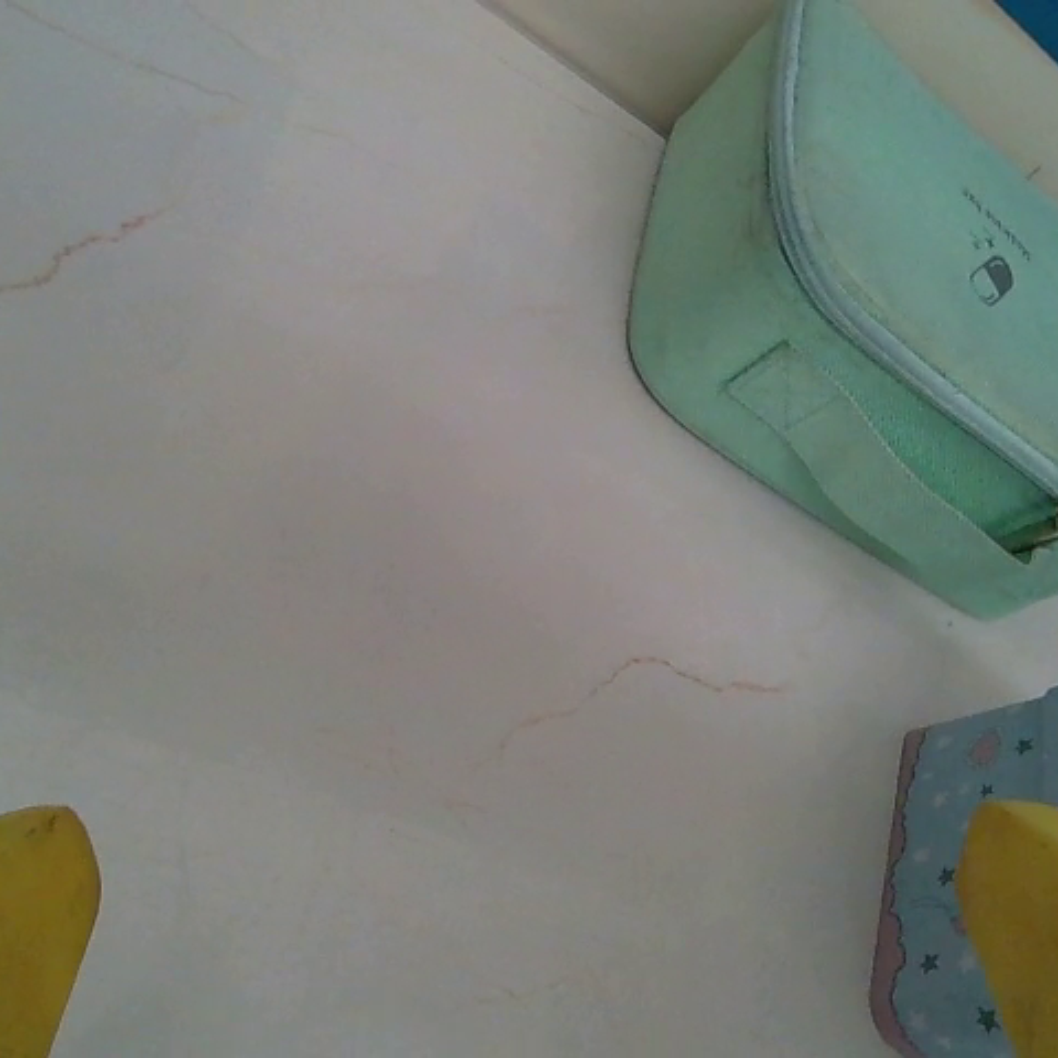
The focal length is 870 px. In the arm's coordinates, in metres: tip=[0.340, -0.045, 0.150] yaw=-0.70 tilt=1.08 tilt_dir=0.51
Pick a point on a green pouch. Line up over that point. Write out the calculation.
Green pouch: pixel (873, 318)
Spot straight below the gripper: (196, 939)
Offset right in the picture ≈ 0.169 m
Offset up in the picture ≈ 0.193 m
Picture right, in the arm's axes = (cos(yaw), sin(yaw)) = (cos(-0.70), sin(-0.70)) = (0.765, -0.644)
Picture up, in the arm's axes = (-sin(yaw), cos(yaw)) = (0.644, 0.765)
Move = offset right · picture right + offset up · picture up = 0.169 · (0.765, -0.644) + 0.193 · (0.644, 0.765) = (0.254, 0.039) m
Goal = tip + move = (0.340, -0.045) + (0.254, 0.039) = (0.594, -0.006) m
Distance to move = √(0.254² + 0.039²) = 0.257 m
Lined up before the move (within 0.02 m)? 0.257 ≥ 0.02, so no
